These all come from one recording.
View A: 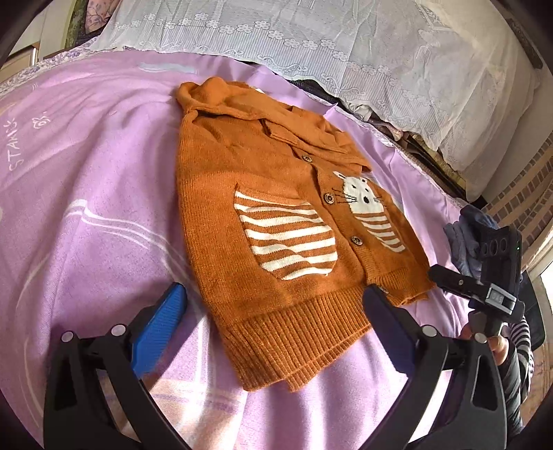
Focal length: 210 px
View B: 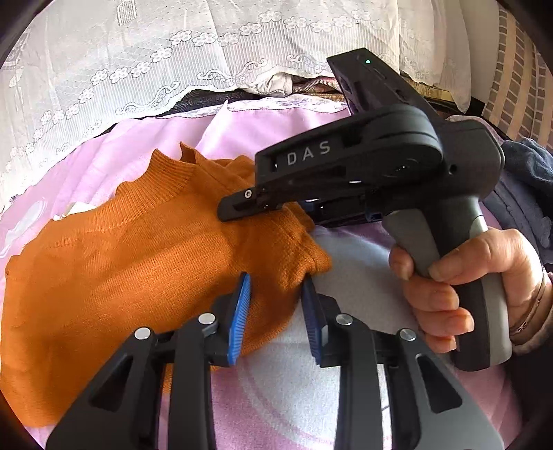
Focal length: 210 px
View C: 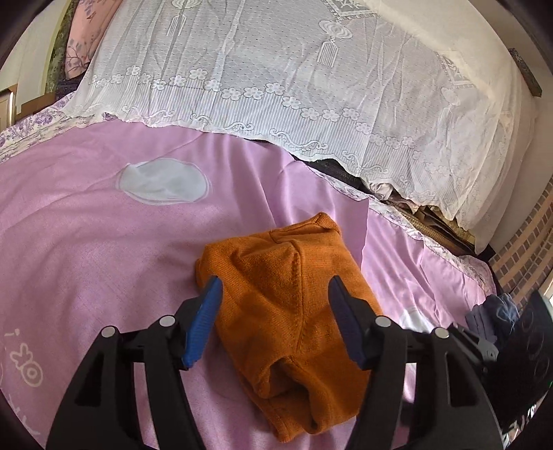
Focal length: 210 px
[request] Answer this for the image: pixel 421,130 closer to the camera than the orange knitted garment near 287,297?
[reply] no
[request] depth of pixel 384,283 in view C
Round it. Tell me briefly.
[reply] 34 cm or so.
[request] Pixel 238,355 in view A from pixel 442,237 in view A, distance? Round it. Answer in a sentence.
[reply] I get 49 cm.
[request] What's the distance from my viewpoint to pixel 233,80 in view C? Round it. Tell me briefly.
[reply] 47 cm.
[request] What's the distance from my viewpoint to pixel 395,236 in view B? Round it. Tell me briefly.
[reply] 10 cm from the camera.
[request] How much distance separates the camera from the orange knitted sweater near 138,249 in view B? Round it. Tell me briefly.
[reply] 13 cm.
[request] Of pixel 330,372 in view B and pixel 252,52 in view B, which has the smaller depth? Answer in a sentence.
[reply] Pixel 330,372 in view B is closest.
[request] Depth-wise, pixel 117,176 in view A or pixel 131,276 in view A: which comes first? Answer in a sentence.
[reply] It looks like pixel 131,276 in view A is nearer.
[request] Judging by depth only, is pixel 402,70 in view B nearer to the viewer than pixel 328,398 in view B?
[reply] no
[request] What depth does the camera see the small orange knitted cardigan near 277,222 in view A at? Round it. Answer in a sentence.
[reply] It's 16 cm away.
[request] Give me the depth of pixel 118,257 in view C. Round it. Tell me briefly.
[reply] Somewhere near 17 cm.
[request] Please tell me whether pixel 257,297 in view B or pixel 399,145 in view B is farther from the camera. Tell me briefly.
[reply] Pixel 257,297 in view B, by depth.
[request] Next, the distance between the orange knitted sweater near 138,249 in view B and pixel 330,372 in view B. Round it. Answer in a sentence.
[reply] The distance is about 14 cm.
